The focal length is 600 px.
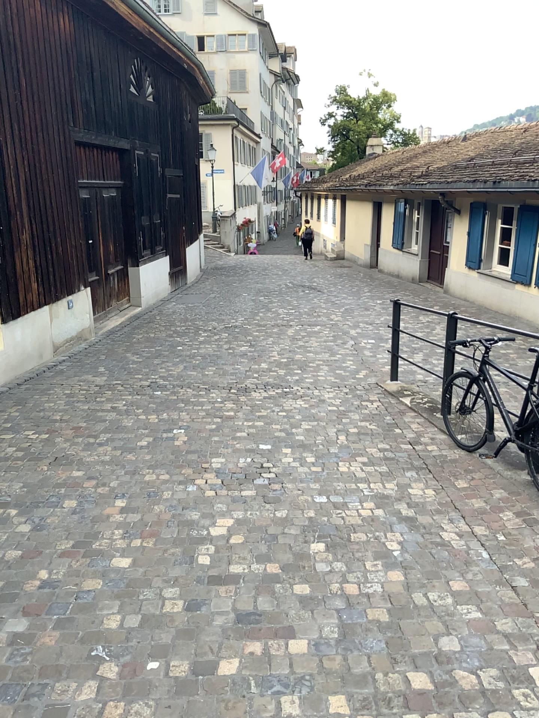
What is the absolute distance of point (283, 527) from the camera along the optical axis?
3.48 metres

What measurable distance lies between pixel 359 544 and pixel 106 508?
5.15 ft

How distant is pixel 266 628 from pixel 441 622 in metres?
0.76

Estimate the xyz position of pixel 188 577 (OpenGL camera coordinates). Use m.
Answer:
(-0.40, -1.12, -2.96)

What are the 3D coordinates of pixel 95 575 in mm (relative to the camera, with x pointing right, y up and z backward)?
(-862, -1118, -2984)

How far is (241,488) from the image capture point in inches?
158

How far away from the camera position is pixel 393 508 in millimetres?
3732

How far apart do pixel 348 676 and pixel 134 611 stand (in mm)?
998

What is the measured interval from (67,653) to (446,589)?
1.72 meters

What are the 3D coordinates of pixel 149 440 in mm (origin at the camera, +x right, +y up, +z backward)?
(-980, -732, -4906)

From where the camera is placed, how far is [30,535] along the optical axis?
3.38 metres

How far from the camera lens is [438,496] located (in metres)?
3.88

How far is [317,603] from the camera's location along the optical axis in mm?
2752

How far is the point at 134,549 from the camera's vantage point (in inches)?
127

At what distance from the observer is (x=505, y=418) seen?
15.2 feet

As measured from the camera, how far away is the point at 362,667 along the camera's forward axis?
2.32 m
